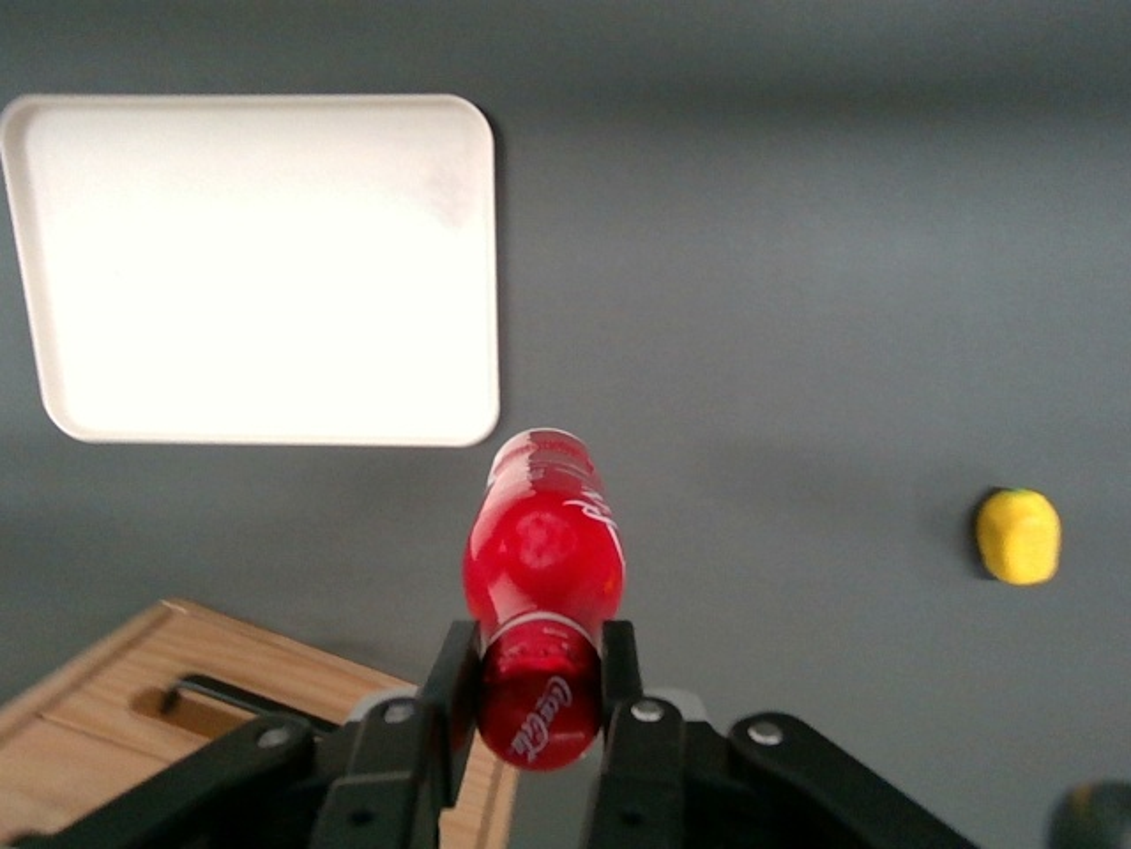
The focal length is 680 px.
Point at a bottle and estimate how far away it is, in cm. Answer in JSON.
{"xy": [543, 561], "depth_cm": 18.5}
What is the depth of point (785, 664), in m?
0.601
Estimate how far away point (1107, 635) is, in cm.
58.8
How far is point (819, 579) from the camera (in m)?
0.583
